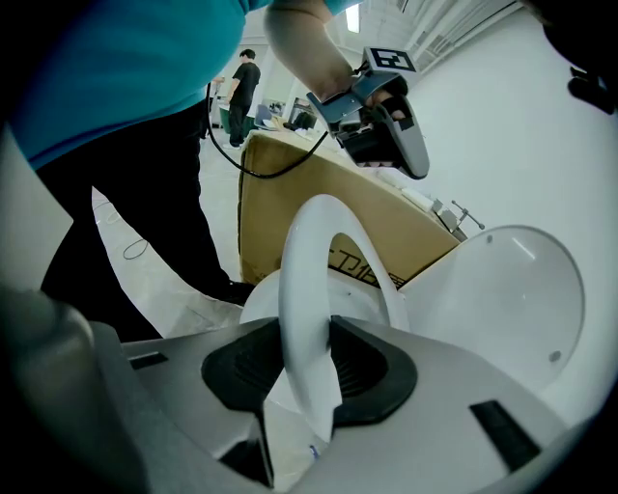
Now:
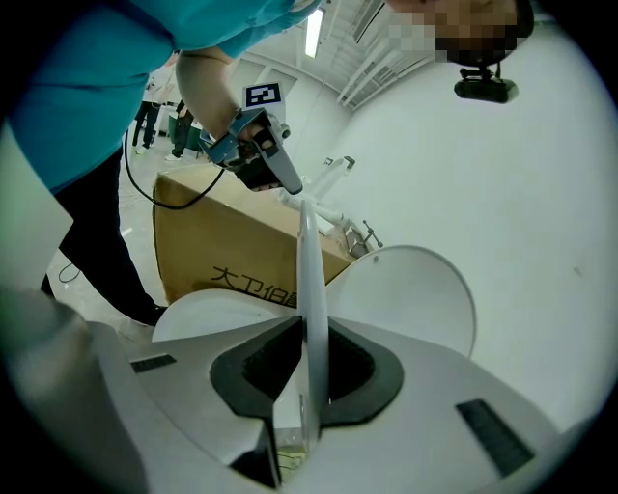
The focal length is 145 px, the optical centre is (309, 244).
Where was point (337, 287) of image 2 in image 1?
[444, 268]
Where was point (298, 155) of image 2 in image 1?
hidden
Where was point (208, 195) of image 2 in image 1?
[319, 155]
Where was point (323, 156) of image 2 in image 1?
hidden
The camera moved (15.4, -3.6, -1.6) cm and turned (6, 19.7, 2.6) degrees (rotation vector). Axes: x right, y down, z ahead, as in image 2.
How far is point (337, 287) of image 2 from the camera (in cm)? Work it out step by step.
Same point in image 1: (444, 268)
Lens distortion: too large to triangulate
Depth ~ 40.4 cm
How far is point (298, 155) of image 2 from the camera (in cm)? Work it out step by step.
Same point in image 1: hidden, so can't triangulate
Depth ~ 319.9 cm
